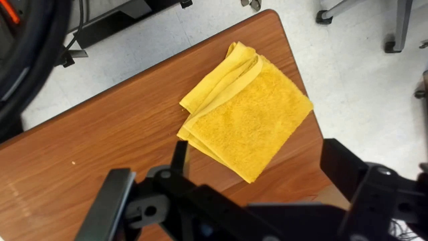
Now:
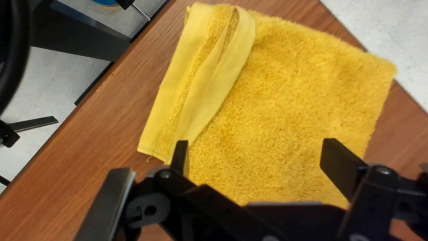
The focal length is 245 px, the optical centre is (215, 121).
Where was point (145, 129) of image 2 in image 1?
[188, 94]
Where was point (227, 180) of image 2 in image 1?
[220, 133]
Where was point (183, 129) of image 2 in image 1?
[208, 101]
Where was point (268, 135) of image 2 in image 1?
[247, 118]
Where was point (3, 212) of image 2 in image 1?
[87, 112]
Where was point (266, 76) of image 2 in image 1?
[258, 90]
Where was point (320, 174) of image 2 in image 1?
[264, 143]
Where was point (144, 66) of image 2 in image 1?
[199, 61]
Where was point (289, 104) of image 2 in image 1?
[263, 106]
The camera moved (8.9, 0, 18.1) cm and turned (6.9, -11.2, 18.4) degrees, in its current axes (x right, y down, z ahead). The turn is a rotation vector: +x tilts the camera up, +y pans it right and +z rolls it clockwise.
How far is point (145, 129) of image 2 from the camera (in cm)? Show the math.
In image 1: (188, 94)
Lens distortion: small
Without the rotation = (188, 94) rotated by (-6.9, 11.2, -18.4) degrees = (233, 125)
Shift in x = 233 - 145 = 88 px
Pixels from centre = 233 - 215 = 18 px
Depth = (focal length * move right - pixels from centre * move ahead) / shift = (245 * 8.9 - 18 * 18.1) / 88 = (2180.5 - 325.8) / 88 = 1854.7 / 88 = 21.1 cm
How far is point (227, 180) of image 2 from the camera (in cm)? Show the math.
In image 1: (220, 133)
Lens distortion: small
Without the rotation = (220, 133) rotated by (-6.9, 11.2, -18.4) degrees = (277, 153)
Shift in x = 277 - 227 = 50 px
Pixels from centre = 277 - 215 = 62 px
Depth = (focal length * move right - pixels from centre * move ahead) / shift = (245 * 8.9 - 62 * 18.1) / 50 = (2180.5 - 1122.2) / 50 = 1058.3 / 50 = 21.2 cm
